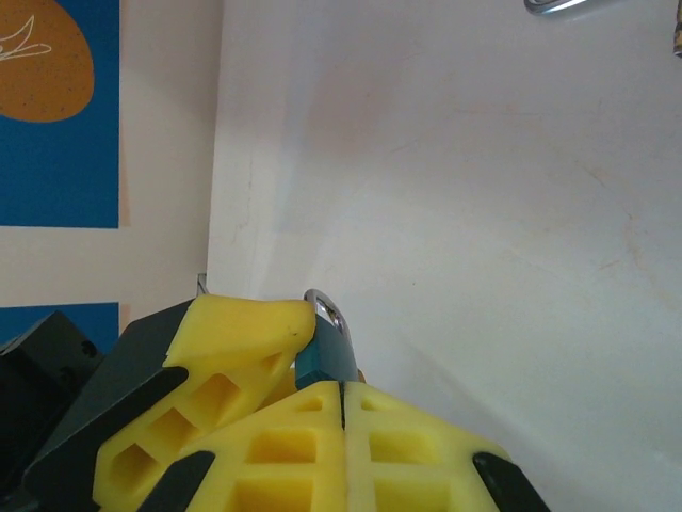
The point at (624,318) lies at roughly 12 centimetres from the camera.
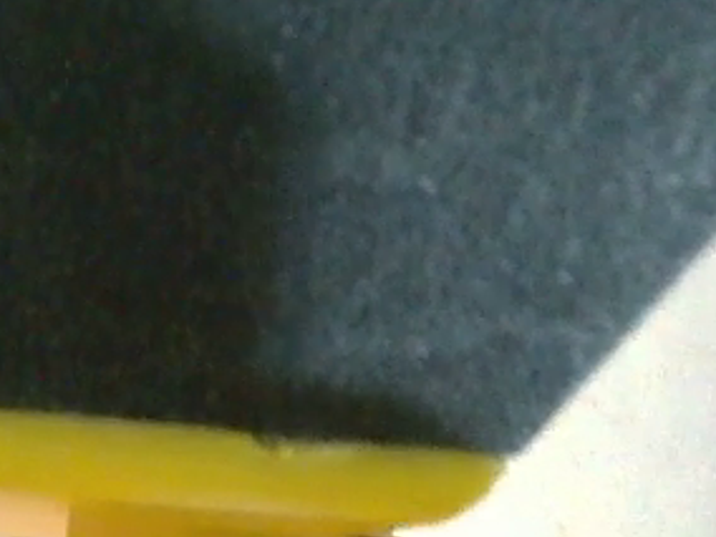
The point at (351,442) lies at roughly 4 centimetres from the camera.
